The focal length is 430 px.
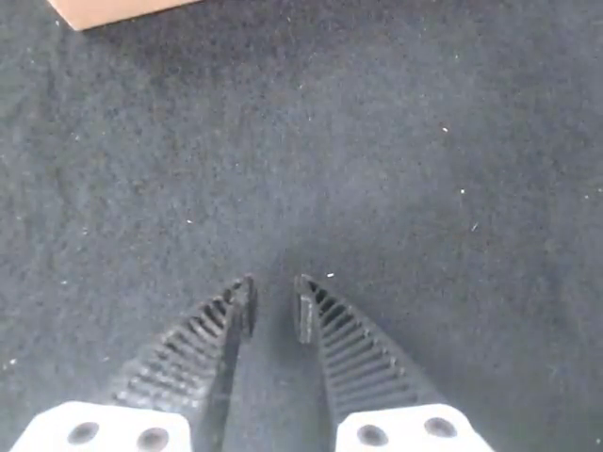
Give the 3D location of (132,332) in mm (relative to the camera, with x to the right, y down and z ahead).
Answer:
(-55, 37, 143)

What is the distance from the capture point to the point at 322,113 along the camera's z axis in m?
0.15

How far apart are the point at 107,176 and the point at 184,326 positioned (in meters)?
0.07

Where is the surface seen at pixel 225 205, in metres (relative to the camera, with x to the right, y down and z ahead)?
(-0.024, -0.005, 0.148)

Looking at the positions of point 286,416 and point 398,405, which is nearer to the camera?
point 398,405

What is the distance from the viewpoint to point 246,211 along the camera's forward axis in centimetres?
14.8

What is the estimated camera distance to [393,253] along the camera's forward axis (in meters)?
0.15

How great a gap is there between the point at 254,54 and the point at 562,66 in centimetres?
11.1

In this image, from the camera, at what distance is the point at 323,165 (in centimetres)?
15.0

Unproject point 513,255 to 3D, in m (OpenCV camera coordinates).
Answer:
(0.074, 0.012, 0.146)

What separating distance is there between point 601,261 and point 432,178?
63mm

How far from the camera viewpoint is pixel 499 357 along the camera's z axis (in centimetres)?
14.3

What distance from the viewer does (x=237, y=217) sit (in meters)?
0.15

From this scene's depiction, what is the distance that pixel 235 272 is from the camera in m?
0.14

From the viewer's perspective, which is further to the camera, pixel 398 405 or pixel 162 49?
pixel 162 49

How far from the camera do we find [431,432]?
0.258 feet

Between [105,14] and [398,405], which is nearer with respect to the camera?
[398,405]

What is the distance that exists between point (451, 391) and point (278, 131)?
0.11m

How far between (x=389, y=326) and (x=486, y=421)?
44 millimetres

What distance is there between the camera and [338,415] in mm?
84
